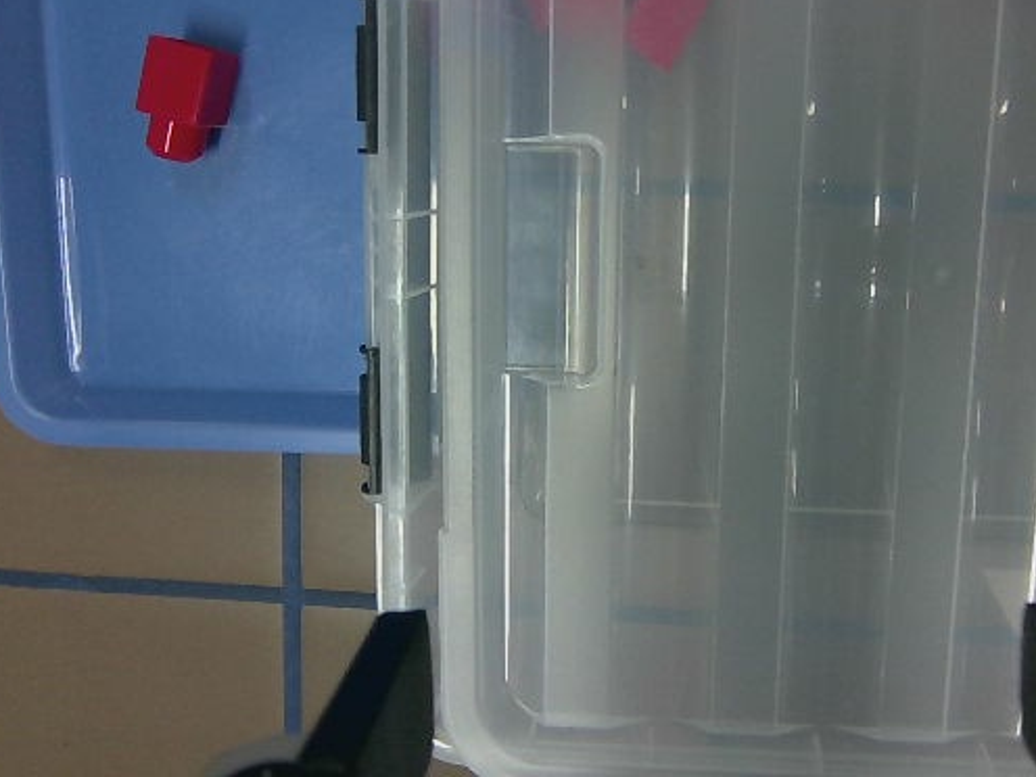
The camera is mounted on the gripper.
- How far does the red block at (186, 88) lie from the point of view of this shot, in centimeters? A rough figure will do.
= 46
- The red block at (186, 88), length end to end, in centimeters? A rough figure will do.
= 6
